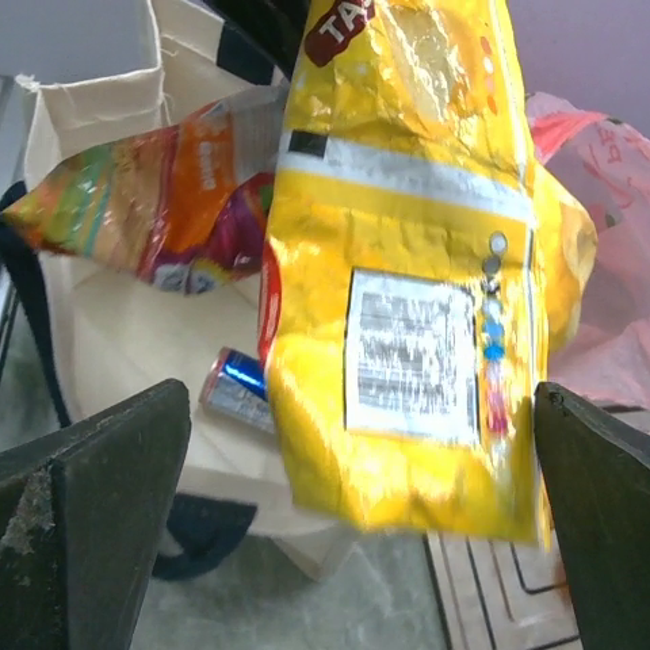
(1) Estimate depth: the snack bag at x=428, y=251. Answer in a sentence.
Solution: The snack bag at x=428, y=251 lies at roughly 152mm from the camera.
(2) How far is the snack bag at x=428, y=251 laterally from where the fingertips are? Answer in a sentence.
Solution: The arm's lateral step to align the jaws with the snack bag at x=428, y=251 is 18mm right.
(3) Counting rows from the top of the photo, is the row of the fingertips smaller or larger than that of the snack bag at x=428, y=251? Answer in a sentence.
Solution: The row number is larger for the fingertips.
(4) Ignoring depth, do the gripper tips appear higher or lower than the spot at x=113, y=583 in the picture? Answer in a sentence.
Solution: In the picture, the gripper tips appear higher than the spot at x=113, y=583.
